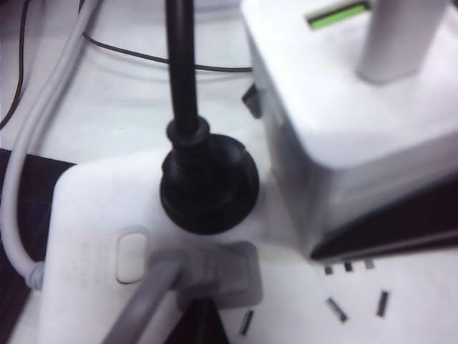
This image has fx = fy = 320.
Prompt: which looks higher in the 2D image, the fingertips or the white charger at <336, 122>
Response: In the 2D image, the white charger at <336, 122> appears higher than the fingertips.

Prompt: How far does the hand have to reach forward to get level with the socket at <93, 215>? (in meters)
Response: 0.04m or so.

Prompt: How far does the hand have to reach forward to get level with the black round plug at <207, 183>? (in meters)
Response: 0.02m or so.

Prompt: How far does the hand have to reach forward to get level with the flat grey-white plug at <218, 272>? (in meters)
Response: 0.01m or so.

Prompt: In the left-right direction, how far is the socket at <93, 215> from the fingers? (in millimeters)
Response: Just about 48mm left.

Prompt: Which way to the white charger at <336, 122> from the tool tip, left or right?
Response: right

